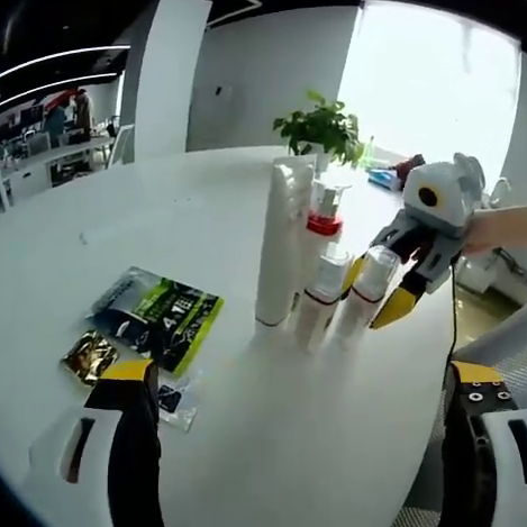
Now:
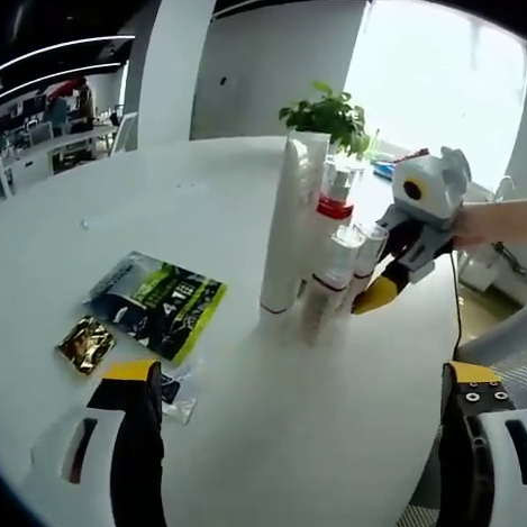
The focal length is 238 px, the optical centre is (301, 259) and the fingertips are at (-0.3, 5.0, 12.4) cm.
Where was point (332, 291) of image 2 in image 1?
[322, 305]
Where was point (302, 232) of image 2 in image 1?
[292, 248]
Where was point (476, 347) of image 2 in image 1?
[473, 351]
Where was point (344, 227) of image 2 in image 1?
[333, 243]
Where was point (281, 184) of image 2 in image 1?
[270, 204]
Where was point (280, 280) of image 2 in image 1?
[273, 294]
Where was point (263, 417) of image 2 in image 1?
[260, 424]
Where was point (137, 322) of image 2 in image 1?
[139, 336]
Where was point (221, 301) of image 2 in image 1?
[219, 314]
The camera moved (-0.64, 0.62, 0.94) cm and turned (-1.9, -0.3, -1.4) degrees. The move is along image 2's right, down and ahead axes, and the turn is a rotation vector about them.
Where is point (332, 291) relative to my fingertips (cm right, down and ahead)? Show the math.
Same point in image 1: (322, 305)
Lens distortion: too large to triangulate
Estimated depth ~ 18.9 cm
Right of the camera = (x - centre x) * depth / focal length = (332 - 301) * 18.9 / 238 = 2.5 cm
Down from the camera = (y - centre y) * depth / focal length = (291 - 259) * 18.9 / 238 = 2.5 cm
From the fingertips = (right, down, depth) - fingertips = (2.5, 2.5, 18.9) - (-0.3, 5.0, 12.4) = (2.8, -2.5, 6.5) cm
Would the fingertips close on that exact spot? no
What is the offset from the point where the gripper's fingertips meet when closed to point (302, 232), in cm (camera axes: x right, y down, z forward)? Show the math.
Same point in image 1: (292, 248)
Lens distortion: small
Corrected for the turn = (292, 248) rotated by (1.9, 0.3, 1.4) degrees = (294, 240)
Shift in x = 294 - 302 = -8 px, too small to triangulate
Estimated depth ~ 17.9 cm
Right of the camera = (x - centre x) * depth / focal length = (302 - 301) * 17.9 / 238 = 0.1 cm
Down from the camera = (y - centre y) * depth / focal length = (232 - 259) * 17.9 / 238 = -2.0 cm
From the fingertips = (right, down, depth) - fingertips = (0.1, -2.0, 17.9) - (-0.3, 5.0, 12.4) = (0.4, -7.0, 5.5) cm
Would the fingertips close on that exact spot? no
